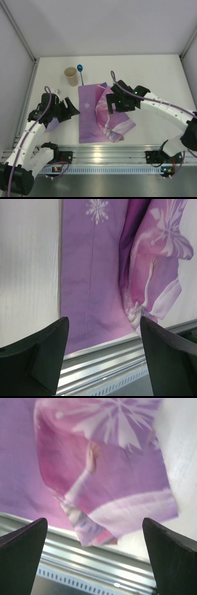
(1) Is the placemat at (92, 281) left or right of the robot hand?
1: left
2: right
Solution: 1
(2) How far ahead of your fingertips is the placemat at (92, 281), counting only the way the gripper faces?
1: 11 cm
2: 7 cm
Solution: 1
